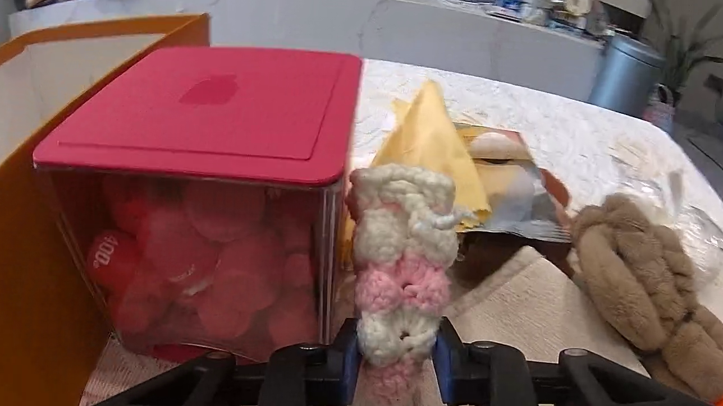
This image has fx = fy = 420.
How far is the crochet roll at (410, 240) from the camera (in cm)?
13.9
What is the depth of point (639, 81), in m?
1.344
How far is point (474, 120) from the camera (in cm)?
42.6
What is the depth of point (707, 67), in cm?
168.8
